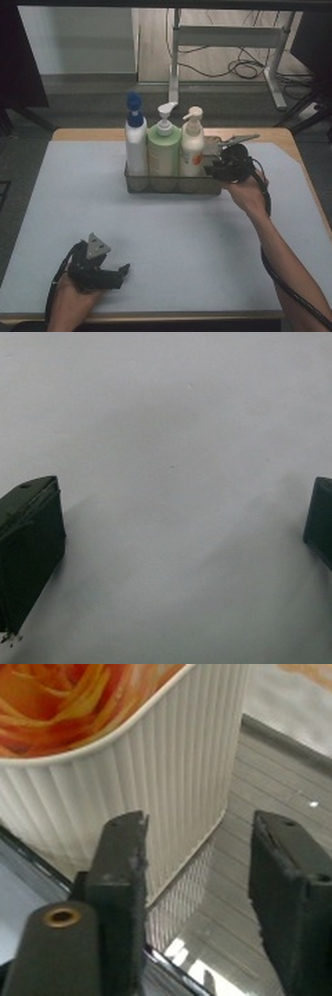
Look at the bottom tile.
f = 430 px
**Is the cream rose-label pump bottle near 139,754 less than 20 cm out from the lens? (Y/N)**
Y

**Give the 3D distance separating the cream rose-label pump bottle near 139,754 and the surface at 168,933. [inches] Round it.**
5 in

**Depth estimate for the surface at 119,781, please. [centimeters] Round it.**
9 cm

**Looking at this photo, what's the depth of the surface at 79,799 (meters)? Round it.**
0.09 m

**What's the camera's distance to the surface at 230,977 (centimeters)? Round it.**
18 cm

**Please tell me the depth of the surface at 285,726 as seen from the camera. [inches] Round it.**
9 in

